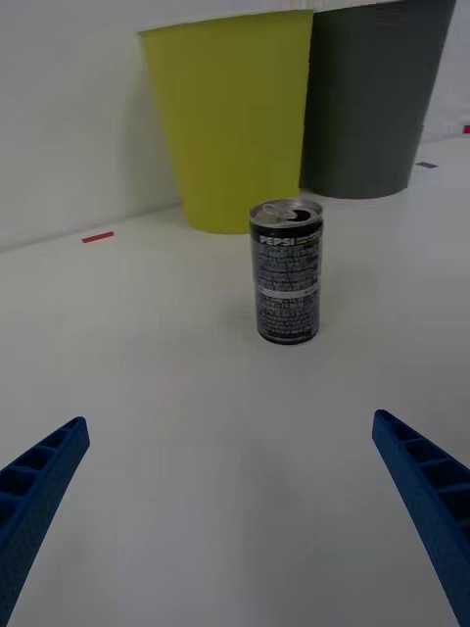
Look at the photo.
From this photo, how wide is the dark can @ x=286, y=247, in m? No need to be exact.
0.05 meters

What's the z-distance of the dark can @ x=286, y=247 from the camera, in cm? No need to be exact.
26 centimeters

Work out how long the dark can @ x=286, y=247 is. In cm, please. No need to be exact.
11 centimeters

